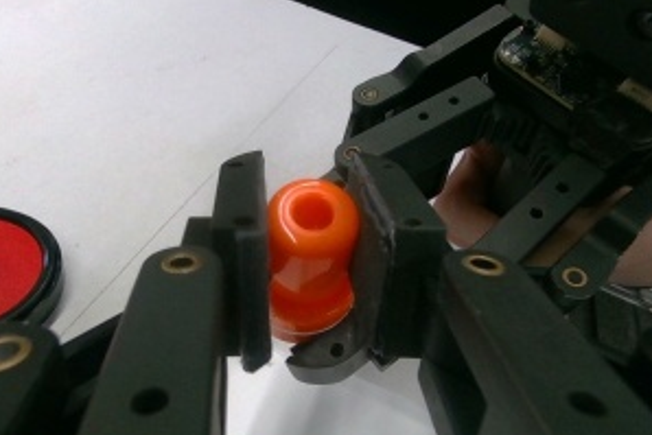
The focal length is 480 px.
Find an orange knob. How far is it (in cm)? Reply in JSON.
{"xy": [313, 219], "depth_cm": 9.9}
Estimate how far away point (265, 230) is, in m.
0.08
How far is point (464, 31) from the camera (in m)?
0.14
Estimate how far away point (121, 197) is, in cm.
23.8
